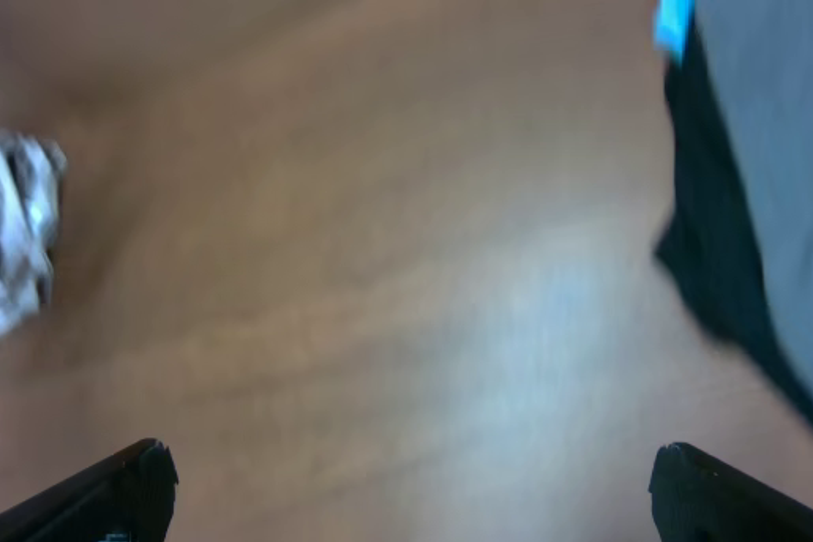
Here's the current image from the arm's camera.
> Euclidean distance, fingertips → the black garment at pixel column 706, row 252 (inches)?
16.1 in.
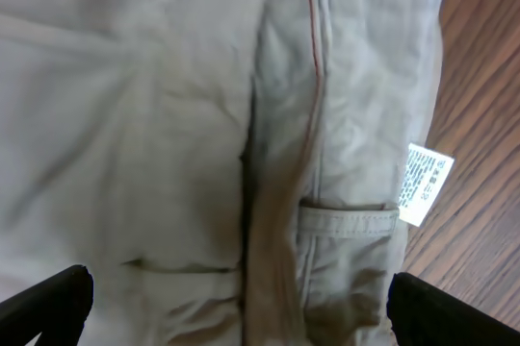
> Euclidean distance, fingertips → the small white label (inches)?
5.3 in.
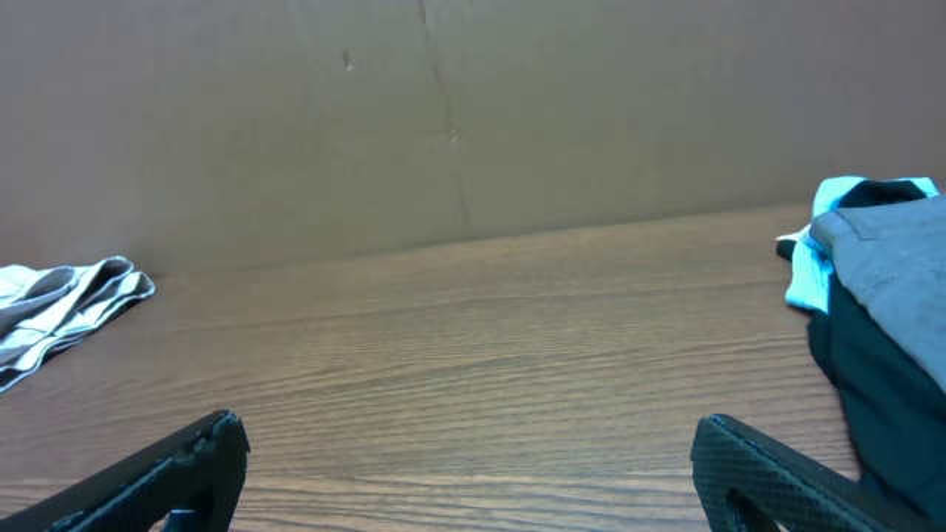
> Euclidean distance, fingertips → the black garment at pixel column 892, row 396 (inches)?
12.0 in.
